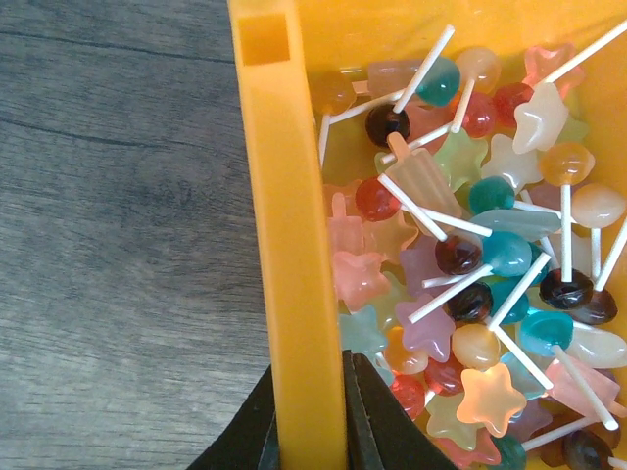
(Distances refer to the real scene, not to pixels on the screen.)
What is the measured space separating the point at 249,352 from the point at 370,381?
0.069m

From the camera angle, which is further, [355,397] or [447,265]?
[447,265]

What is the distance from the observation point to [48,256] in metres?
0.130

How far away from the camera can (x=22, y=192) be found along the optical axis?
130mm

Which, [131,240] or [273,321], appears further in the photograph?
[131,240]

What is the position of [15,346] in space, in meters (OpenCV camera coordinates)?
(-0.104, 0.037, 0.131)

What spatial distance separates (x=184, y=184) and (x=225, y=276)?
1.37 inches

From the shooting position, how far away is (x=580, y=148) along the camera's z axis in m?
0.119

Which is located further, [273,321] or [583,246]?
[583,246]

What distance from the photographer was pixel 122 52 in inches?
5.13

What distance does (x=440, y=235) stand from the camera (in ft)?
0.379

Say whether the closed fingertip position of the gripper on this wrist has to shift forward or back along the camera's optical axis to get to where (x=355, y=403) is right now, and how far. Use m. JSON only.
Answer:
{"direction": "back", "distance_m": 0.028}

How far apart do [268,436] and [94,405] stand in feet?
0.349

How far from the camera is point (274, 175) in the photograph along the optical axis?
0.058 meters

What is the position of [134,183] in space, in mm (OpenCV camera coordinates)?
(-63, -19, 131)

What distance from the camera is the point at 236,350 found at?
13.4 cm

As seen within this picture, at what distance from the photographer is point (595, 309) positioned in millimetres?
123

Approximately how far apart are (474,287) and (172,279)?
9.9cm

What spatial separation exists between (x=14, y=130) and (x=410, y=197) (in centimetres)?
13.5

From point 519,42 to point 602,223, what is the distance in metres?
0.064

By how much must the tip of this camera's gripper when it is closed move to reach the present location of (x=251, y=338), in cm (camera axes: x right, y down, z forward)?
(-2.4, 0.0, 3.9)

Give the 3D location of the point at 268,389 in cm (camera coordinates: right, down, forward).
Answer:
(-0.9, 2.8, 7.2)

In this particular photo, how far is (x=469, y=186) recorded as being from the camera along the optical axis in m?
0.125

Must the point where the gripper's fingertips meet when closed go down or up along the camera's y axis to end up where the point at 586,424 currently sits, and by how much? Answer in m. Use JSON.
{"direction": "down", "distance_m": 0.026}

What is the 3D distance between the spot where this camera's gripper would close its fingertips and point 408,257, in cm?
4.8
